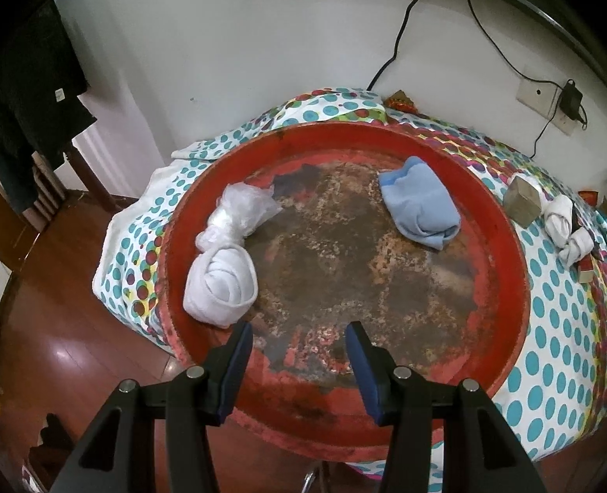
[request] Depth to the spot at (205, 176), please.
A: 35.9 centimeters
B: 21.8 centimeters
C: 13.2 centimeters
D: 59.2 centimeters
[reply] B
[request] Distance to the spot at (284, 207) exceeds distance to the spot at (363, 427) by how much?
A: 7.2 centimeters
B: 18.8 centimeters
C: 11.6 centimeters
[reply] C
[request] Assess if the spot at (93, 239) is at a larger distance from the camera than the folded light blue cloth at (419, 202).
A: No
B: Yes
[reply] B
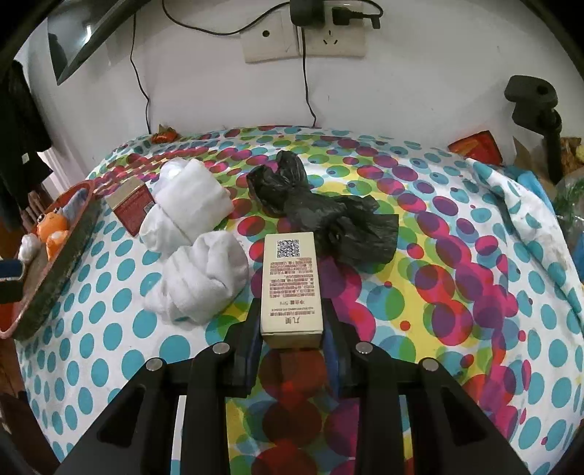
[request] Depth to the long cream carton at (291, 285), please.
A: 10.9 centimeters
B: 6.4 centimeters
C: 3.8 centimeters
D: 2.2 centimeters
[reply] A
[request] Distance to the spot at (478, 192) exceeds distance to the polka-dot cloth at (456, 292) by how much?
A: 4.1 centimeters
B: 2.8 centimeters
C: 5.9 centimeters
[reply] C
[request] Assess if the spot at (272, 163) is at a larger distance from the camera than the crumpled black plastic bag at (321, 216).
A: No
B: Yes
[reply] B
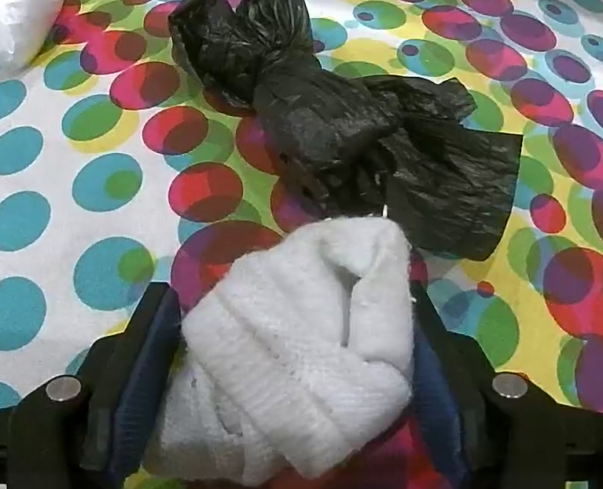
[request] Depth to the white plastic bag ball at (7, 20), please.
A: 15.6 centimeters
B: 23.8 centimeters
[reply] A
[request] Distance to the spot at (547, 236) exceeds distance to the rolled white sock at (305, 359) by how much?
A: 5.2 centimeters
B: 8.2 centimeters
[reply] A
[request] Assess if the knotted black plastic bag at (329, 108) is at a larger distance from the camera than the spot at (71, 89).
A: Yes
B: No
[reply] B
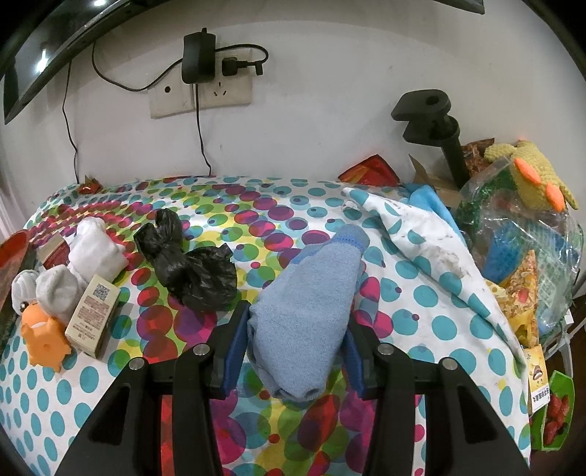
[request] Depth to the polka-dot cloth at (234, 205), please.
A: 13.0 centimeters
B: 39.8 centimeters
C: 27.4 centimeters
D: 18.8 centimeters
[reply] C
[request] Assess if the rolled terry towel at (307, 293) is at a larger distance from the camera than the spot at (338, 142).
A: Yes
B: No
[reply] B
